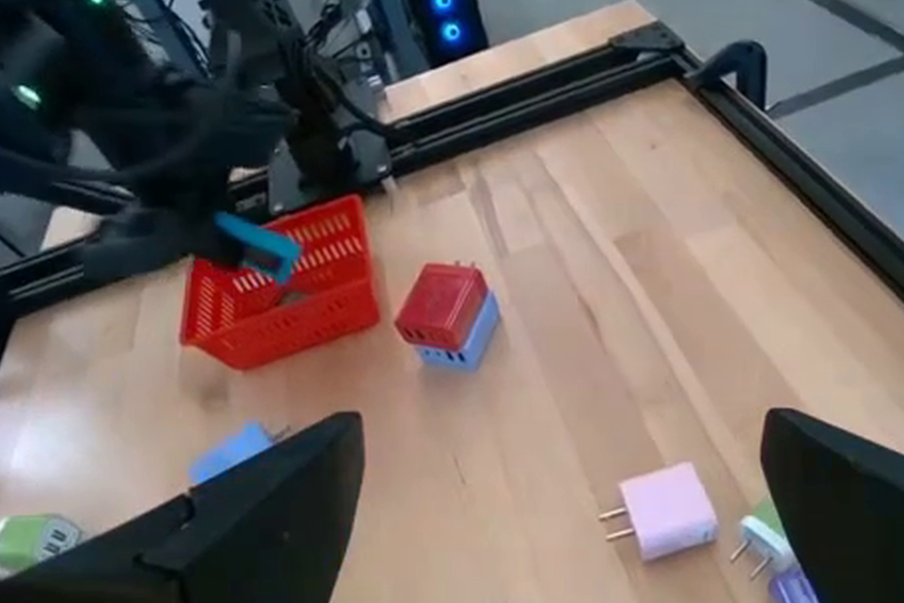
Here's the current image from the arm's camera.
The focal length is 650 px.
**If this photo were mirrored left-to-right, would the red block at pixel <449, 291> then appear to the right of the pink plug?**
yes

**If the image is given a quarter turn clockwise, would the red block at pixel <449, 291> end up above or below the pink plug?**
above

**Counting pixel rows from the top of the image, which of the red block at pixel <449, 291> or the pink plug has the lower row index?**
the red block

